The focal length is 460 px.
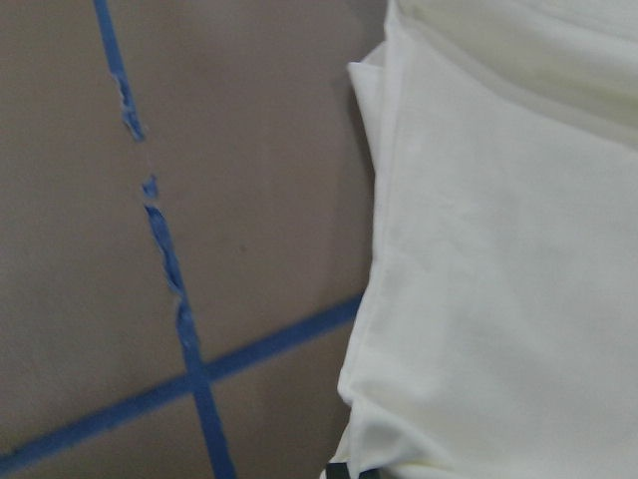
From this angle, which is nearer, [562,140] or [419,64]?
[562,140]

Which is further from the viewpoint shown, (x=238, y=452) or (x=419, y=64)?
(x=419, y=64)

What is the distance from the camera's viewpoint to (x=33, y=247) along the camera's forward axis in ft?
0.946

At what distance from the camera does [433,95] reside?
0.266 m

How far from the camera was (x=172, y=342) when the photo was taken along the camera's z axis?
24.3 centimetres

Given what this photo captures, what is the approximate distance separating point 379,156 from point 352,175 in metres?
0.018

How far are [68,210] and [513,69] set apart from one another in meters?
0.283

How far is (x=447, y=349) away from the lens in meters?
0.205

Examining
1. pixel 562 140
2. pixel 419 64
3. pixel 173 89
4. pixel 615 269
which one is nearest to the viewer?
pixel 615 269

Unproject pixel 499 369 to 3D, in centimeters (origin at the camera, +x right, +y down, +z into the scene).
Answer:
(7.8, 5.5, 20.1)

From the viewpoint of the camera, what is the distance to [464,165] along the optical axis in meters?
0.246

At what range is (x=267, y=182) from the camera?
271 mm

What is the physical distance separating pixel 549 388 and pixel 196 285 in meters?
0.178

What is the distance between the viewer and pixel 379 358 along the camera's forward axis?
206mm

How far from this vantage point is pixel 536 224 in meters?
0.228

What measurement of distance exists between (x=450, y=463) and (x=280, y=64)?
0.252 meters

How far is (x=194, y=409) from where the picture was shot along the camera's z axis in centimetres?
22.8

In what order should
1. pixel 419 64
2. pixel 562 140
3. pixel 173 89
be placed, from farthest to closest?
pixel 173 89 → pixel 419 64 → pixel 562 140

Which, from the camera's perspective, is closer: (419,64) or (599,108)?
(599,108)

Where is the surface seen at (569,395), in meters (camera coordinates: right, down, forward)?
(0.105, 0.065, 0.195)

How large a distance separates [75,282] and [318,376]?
15.6 centimetres

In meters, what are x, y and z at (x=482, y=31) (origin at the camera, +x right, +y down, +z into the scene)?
(0.097, -0.125, 0.274)

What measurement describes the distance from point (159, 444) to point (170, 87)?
0.226 metres
